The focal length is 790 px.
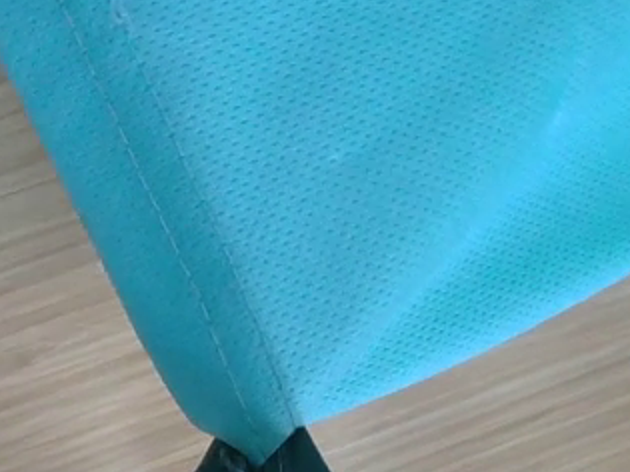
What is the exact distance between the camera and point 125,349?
19.4 cm

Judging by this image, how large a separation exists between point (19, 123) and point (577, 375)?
0.20 metres

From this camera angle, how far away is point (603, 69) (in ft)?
0.58

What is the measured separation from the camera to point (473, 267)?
0.18m

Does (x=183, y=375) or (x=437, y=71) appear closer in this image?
(x=183, y=375)

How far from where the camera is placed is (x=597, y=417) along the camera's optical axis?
0.29 meters

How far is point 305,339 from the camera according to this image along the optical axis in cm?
15.0

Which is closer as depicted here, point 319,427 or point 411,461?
point 319,427

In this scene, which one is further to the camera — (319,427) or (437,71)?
(319,427)

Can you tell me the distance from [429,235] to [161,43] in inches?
2.61

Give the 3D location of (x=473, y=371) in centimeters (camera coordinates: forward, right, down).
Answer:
(24.8, 5.0, 4.3)

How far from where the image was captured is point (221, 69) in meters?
0.14

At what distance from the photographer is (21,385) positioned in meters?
0.19

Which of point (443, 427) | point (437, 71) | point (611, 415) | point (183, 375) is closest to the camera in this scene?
point (183, 375)

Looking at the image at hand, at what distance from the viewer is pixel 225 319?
0.14 meters

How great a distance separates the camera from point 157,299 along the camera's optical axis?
0.442 ft

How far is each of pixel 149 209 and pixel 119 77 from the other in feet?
0.07

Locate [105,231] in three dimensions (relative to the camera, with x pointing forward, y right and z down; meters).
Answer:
(0.138, -0.037, -0.001)

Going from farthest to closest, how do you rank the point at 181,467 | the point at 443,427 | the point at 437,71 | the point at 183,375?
the point at 443,427 → the point at 181,467 → the point at 437,71 → the point at 183,375

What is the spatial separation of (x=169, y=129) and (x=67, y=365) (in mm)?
80

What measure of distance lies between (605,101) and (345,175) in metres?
0.07

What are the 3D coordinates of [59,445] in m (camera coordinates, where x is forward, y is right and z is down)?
(0.206, -0.070, 0.057)

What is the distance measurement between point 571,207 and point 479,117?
0.123ft
